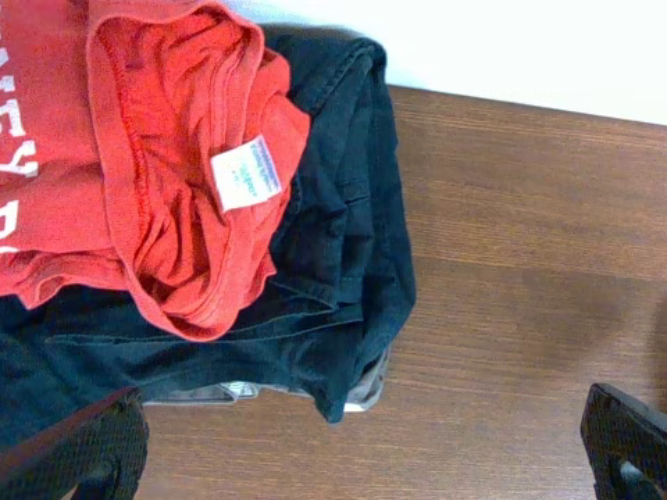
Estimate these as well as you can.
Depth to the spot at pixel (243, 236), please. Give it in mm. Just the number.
264
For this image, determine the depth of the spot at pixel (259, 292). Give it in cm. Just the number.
28.4
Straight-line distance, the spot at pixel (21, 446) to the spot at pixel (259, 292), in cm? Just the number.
21.2
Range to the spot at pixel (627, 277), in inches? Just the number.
14.6
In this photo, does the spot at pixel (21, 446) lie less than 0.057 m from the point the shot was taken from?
No
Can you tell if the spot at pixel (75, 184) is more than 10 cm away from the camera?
Yes
